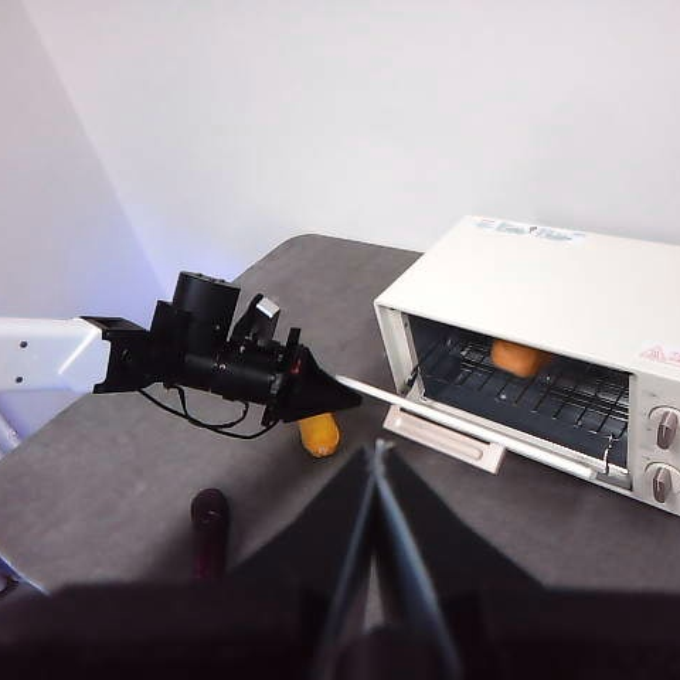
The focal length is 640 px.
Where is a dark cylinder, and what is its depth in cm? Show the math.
Position in the image: (210, 517)
Edges: (193, 533), (228, 533)
Size in the image = 228 - 193 = 35 px
Actual size ≈ 4.0 cm
Depth = focal length · actual size / size in the image = 640 · 4.0 / 35 = 73.1 cm
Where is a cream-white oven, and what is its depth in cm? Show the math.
Position in the image: (584, 278)
Edges: (544, 464), (585, 232)
Size in the image = √((585 - 544)² + (464 - 232)²) = 236 px
Actual size ≈ 26.8 cm
Depth = focal length · actual size / size in the image = 640 · 26.8 / 236 = 72.7 cm
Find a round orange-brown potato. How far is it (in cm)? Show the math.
Position in the image: (523, 356)
Edges: (491, 352), (540, 366)
Size in the image = √((540 - 491)² + (366 - 352)²) = 51 px
Actual size ≈ 5.3 cm
Depth = focal length · actual size / size in the image = 640 · 5.3 / 51 = 66.5 cm
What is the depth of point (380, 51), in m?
0.98
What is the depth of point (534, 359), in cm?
67.5
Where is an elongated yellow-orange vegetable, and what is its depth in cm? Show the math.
Position in the image: (319, 435)
Edges: (302, 441), (341, 431)
Size in the image = √((341 - 302)² + (441 - 431)²) = 40 px
Actual size ≈ 5.0 cm
Depth = focal length · actual size / size in the image = 640 · 5.0 / 40 = 80.0 cm
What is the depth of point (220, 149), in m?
1.31
